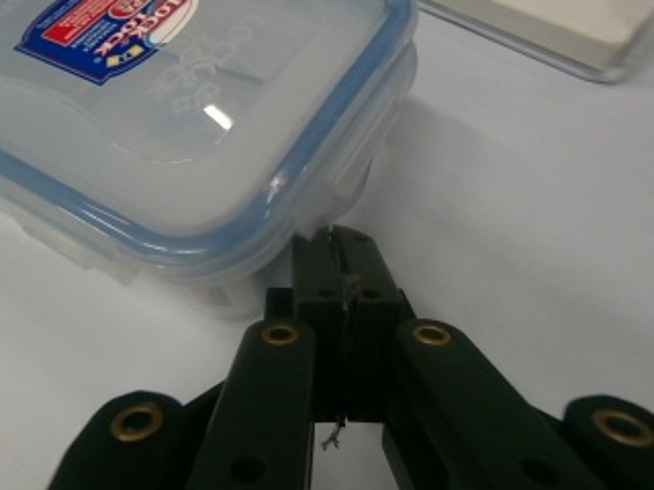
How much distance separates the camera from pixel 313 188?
0.307 ft

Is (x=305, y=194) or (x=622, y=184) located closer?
(x=305, y=194)

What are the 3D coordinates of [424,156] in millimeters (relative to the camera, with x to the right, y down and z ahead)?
(30, -28, 144)

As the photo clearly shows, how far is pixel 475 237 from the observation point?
0.423ft

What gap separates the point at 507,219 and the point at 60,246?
132 millimetres

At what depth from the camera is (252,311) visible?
109mm

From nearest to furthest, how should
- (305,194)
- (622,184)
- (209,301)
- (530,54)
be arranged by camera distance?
(305,194) < (209,301) < (622,184) < (530,54)

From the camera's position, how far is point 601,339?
4.48 inches

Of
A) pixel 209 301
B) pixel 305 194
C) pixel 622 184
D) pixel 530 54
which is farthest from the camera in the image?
pixel 530 54

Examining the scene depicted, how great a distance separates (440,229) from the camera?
131mm

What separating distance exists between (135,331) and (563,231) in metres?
0.121

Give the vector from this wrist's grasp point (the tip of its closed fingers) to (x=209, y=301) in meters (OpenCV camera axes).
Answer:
(-0.029, 0.008, 0.003)

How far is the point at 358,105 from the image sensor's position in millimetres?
98

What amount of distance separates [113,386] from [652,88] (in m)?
0.188

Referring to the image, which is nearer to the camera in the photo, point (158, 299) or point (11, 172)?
point (11, 172)

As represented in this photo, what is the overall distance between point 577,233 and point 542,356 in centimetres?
3.8

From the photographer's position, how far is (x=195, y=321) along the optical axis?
0.387 ft

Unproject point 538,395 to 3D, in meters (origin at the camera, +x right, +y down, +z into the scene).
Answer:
(0.049, 0.035, 0.107)

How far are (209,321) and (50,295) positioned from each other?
50mm

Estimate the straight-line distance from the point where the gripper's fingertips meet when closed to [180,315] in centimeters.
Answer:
4.1

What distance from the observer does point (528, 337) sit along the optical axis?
0.114 meters

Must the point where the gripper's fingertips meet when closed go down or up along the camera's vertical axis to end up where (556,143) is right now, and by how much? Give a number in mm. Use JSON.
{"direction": "up", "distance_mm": 38}

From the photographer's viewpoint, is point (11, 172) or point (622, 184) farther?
point (622, 184)

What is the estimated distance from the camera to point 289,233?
0.093 meters

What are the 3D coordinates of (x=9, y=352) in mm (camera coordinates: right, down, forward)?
(-88, 30, 114)

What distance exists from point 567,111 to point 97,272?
0.514 ft

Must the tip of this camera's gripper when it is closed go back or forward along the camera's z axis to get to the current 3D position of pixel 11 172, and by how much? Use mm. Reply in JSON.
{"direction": "back", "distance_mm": 20}
